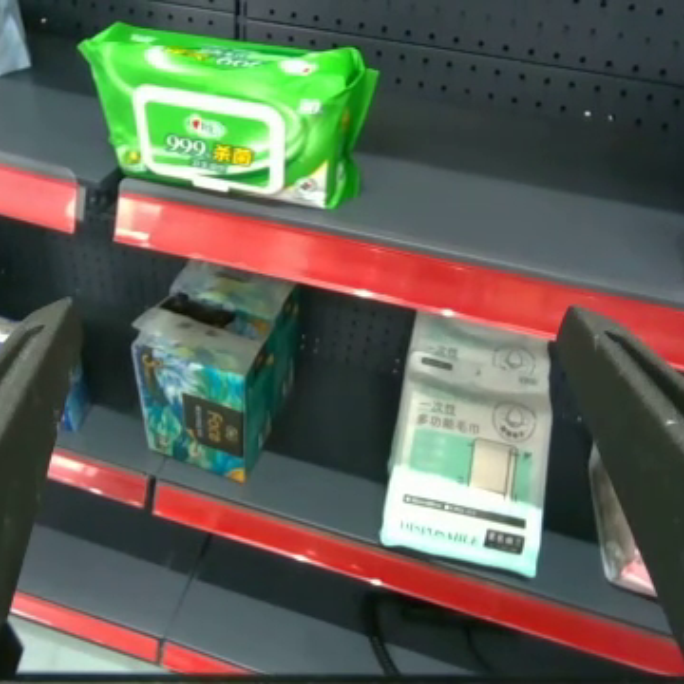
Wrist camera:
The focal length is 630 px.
Which way would a fan aimed from the white pack at 474,428 at the green wipes pack at 236,114 push the air, left or right as seen by the camera? left
To tow the green wipes pack at 236,114 over to the white pack at 474,428, which way should the robot drag it, left or right? right
First claim: the green wipes pack at 236,114 is nearer the camera than the white pack at 474,428. Second claim: the white pack at 474,428 is nearer the camera than the green wipes pack at 236,114. Which is false, the second claim or the first claim? the second claim
Adding atmospheric haze in post, where far objects fade toward gray, which of the white pack at 474,428 or the green wipes pack at 236,114 would keep more of its original color? the green wipes pack
